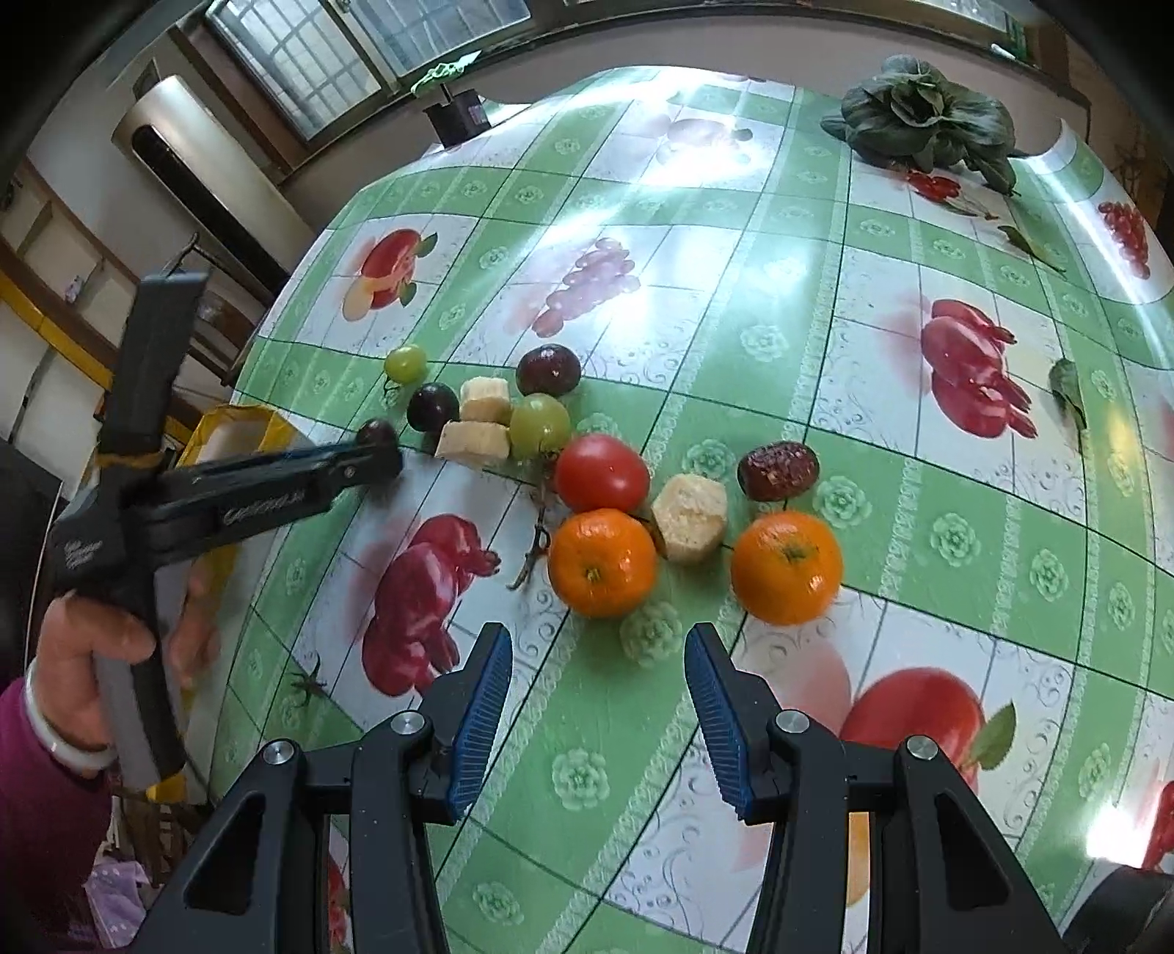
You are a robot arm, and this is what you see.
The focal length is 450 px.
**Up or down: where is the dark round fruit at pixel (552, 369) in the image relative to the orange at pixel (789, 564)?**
up

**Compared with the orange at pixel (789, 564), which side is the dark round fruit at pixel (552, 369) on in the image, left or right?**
left

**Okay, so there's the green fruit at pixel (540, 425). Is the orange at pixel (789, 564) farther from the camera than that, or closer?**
closer

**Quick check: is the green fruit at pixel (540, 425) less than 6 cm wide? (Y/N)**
Y.

